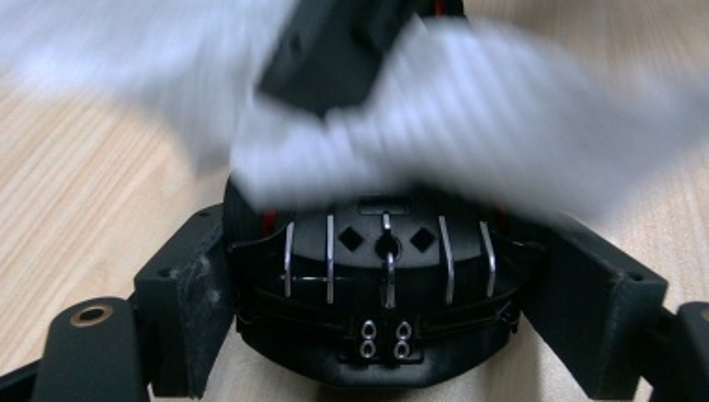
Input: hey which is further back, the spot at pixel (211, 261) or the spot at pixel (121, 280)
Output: The spot at pixel (121, 280).
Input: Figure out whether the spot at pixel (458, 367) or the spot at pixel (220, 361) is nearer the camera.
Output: The spot at pixel (458, 367).
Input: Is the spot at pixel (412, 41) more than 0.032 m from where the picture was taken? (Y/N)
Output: Y.
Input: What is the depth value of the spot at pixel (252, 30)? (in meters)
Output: Roughly 0.072 m.
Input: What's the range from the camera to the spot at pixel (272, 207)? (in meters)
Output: Roughly 0.076 m.
